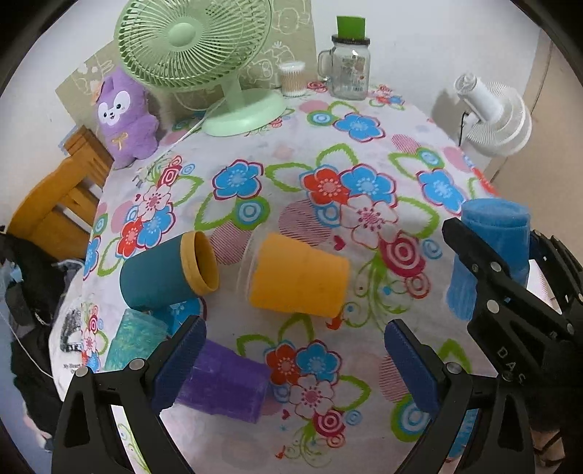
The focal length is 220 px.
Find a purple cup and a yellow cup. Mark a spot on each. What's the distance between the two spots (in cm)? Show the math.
Purple cup: pixel (227, 384), depth ≈ 13.7 cm
Yellow cup: pixel (292, 277), depth ≈ 16.3 cm
Gap in the image plane ≈ 9.0 cm
Depth gap = 16.3 − 13.7 = 2.6 cm
Distance = √(gap in the image plane² + depth gap²) = √(9.0² + 2.6²) = 9.4 cm
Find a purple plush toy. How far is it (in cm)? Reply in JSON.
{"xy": [128, 127], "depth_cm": 29.6}
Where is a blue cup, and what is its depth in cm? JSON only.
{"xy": [482, 216], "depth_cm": 9.4}
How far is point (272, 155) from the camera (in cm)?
30.7
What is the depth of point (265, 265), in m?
0.160
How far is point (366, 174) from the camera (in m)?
0.273
